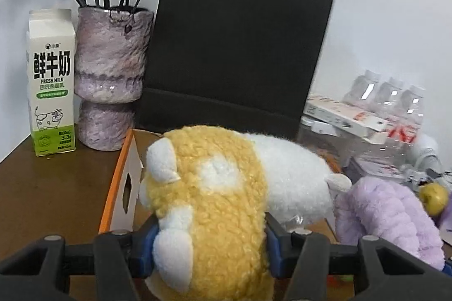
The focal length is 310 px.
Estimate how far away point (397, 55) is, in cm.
54.9
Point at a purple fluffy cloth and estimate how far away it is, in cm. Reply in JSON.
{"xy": [385, 209], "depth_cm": 15.9}
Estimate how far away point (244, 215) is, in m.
0.12
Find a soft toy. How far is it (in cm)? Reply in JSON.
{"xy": [210, 185], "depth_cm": 12.9}
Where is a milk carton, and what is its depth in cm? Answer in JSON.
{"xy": [49, 54], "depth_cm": 40.3}
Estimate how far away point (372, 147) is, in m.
0.58
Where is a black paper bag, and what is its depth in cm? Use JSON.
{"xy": [233, 51], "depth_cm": 45.0}
